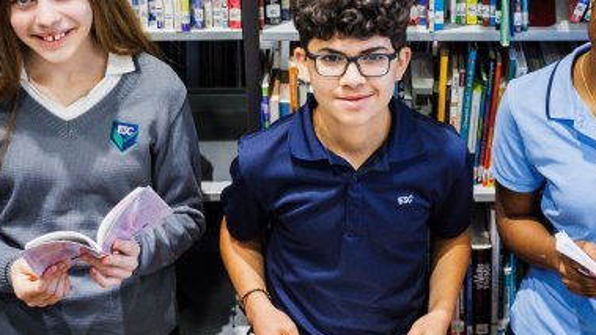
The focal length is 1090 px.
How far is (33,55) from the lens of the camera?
2292 mm

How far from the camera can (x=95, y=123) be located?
2.26 metres

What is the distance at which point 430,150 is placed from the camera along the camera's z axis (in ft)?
6.93

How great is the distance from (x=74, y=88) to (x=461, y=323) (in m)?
1.13

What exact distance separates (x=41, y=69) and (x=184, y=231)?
0.45 meters

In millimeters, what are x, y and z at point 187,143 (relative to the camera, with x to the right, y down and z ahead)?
(-234, -50, 2338)

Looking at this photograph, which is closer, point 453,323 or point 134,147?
point 134,147

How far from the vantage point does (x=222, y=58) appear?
289cm

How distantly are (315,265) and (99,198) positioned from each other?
1.54ft

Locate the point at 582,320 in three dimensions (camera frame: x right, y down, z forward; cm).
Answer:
(56, 30, 210)

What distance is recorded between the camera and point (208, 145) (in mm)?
2806

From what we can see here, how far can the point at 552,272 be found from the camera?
2147 millimetres

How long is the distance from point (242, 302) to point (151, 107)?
0.45 meters

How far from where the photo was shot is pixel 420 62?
2626mm

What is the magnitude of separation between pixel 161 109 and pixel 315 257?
1.49 ft

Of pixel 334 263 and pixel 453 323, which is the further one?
pixel 453 323

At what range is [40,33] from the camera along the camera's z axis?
216cm

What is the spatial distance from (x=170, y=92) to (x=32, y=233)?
0.41 metres

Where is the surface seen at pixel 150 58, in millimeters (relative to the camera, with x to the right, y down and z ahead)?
(-314, -231, 2342)

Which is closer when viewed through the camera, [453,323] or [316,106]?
[316,106]

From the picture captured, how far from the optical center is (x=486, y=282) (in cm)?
268
